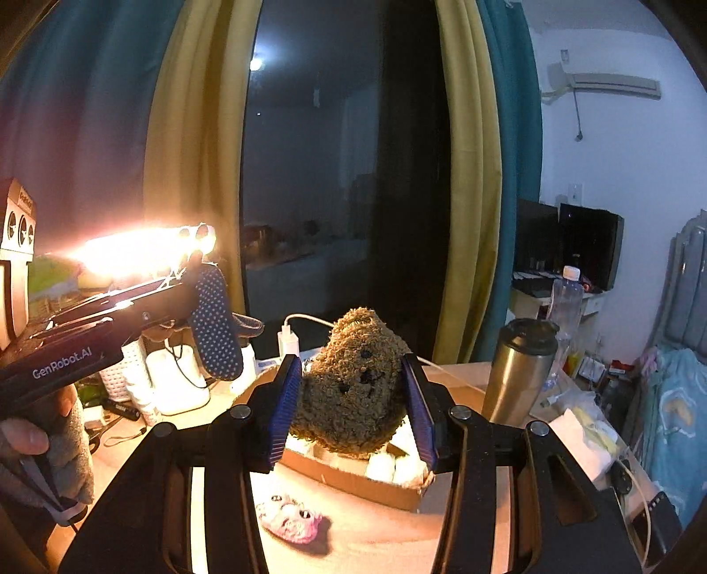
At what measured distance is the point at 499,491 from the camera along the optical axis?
0.226m

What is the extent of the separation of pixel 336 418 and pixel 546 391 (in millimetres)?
494

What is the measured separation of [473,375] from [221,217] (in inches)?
23.38

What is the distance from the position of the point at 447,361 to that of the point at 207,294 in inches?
37.70

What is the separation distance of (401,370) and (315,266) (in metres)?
0.769

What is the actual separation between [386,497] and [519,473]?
0.239 metres

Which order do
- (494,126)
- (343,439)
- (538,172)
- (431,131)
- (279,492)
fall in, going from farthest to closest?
(538,172), (431,131), (494,126), (279,492), (343,439)

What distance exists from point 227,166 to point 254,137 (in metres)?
0.260

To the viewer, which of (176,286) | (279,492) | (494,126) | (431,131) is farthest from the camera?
(431,131)

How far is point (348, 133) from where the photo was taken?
2.696 feet

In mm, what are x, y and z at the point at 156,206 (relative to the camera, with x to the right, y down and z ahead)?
(-420, -178, 465)

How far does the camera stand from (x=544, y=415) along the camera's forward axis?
333mm

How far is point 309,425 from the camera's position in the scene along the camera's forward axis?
10.3 centimetres

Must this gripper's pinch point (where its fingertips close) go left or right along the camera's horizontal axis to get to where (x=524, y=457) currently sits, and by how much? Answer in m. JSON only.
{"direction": "right", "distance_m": 0.050}

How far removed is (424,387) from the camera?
92 mm

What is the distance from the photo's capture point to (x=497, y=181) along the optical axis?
79.3cm

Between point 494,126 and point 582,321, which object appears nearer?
point 494,126

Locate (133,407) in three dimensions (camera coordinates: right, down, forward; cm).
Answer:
(-35.7, 19.7, 31.1)

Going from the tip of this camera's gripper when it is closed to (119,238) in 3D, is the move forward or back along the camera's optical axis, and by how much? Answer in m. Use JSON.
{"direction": "forward", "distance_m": 0.062}

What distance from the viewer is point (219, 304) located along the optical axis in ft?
0.503

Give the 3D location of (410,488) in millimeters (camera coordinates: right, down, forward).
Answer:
(57, 187, 200)

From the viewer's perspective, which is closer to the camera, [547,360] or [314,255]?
[547,360]

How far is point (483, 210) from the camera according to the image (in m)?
0.813

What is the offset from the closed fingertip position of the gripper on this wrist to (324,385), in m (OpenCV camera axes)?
(-0.012, 0.004, -0.020)

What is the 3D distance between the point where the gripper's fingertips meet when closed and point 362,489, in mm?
206

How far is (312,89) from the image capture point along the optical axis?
0.716m
